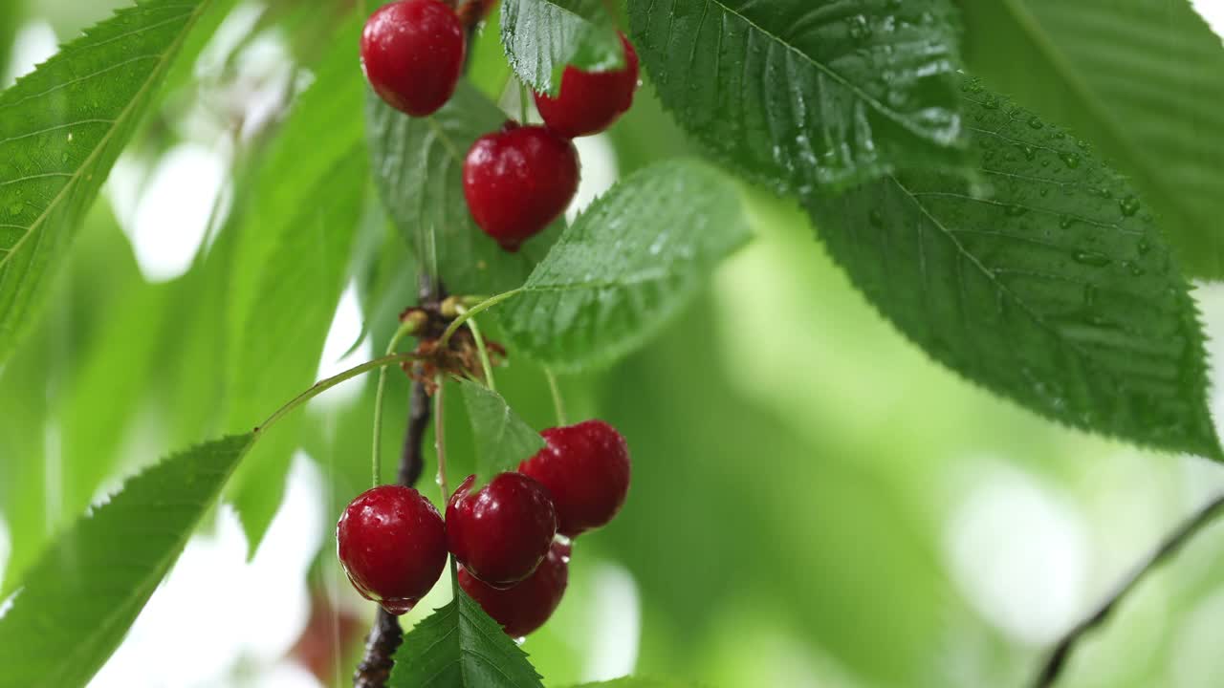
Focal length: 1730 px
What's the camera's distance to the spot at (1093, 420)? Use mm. 256 millimeters.
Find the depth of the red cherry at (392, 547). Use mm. 279 millimeters.
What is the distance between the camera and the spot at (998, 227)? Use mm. 271 millimeters.
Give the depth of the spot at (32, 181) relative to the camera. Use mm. 286 millimeters.
